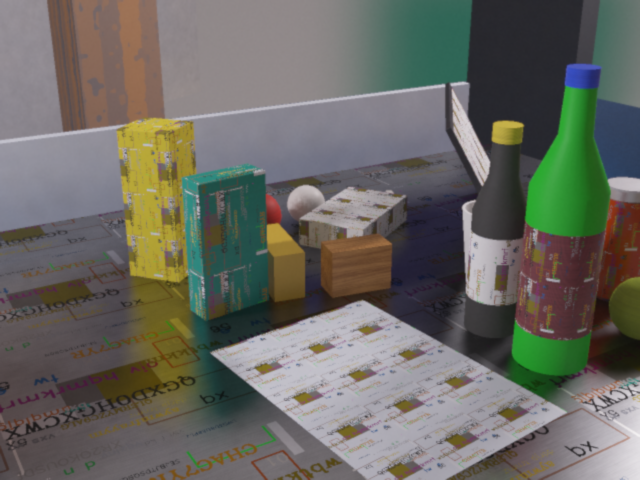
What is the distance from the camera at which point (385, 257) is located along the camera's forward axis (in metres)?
0.970

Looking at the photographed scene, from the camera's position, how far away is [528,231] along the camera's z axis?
2.533 ft

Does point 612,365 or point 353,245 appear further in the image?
point 353,245

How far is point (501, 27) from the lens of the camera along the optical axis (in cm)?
297.6

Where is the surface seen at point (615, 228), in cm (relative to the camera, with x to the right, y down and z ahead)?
(34.1, -1.3, 91.3)

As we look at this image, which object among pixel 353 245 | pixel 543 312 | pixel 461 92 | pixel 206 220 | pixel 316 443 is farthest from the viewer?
pixel 461 92

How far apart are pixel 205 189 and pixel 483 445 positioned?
0.389 metres

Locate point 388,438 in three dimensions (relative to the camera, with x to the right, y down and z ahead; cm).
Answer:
(6.0, 17.5, 69.9)

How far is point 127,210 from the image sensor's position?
989 mm

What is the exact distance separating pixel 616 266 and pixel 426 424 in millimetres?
353

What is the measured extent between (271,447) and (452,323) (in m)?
0.300

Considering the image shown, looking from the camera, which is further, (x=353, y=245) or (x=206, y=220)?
(x=353, y=245)

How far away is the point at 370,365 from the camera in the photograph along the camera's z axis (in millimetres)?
815

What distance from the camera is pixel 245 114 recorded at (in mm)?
1418

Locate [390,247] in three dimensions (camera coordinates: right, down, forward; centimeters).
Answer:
(8.6, 0.9, 96.8)

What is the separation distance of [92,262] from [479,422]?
58.2 cm

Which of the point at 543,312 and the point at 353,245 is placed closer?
the point at 543,312

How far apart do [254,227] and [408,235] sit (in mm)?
319

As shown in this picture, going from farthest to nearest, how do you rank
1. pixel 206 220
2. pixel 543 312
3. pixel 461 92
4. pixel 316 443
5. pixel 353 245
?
pixel 461 92 > pixel 353 245 > pixel 206 220 > pixel 543 312 > pixel 316 443

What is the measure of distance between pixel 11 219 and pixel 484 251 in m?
0.789

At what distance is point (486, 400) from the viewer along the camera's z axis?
75.4 centimetres

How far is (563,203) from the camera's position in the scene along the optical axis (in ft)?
2.403

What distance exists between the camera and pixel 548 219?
0.745 m
